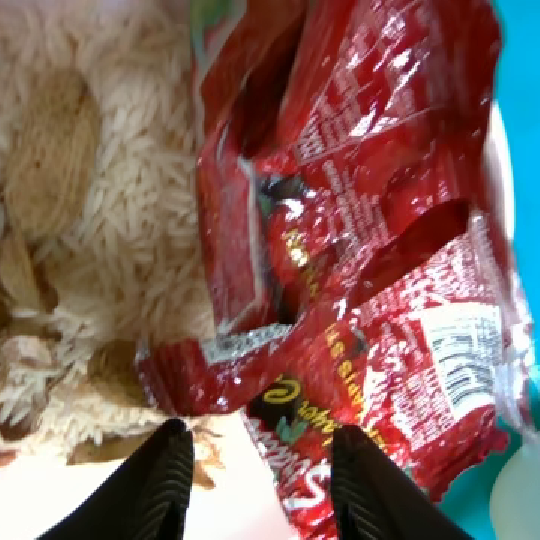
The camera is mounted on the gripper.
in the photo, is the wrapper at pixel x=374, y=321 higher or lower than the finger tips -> higher
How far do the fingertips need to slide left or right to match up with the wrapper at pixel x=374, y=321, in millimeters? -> 21 to the right
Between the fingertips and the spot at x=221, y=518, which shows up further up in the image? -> the fingertips
